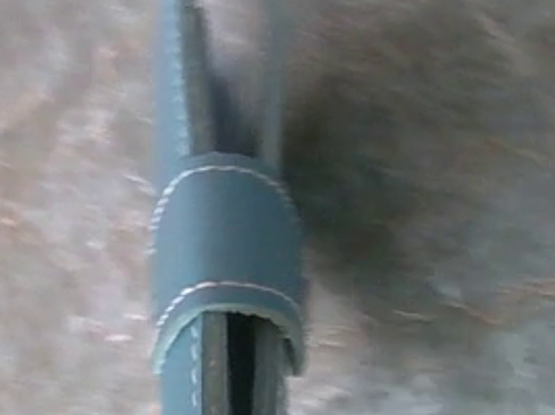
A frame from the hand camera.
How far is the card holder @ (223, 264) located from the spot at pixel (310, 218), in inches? 2.8 in
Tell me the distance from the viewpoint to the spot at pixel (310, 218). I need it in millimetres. 180 mm
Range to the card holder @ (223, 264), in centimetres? 11.0 cm
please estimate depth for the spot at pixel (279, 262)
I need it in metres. 0.114 m
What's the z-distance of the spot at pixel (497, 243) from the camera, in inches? 5.8 in
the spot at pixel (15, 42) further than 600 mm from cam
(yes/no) no
